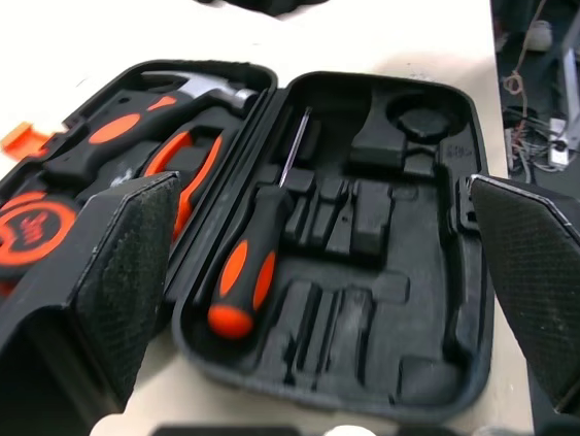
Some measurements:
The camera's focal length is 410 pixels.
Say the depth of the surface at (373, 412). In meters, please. It's roughly 0.158 m from the lens.
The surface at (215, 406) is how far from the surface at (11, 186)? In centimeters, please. roughly 18.6 cm
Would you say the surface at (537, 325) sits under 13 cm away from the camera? Yes.
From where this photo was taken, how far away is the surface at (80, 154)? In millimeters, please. I'd estimate 269 mm.
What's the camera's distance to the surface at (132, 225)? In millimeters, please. It's about 72 mm away.
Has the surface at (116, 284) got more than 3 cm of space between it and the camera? Yes.
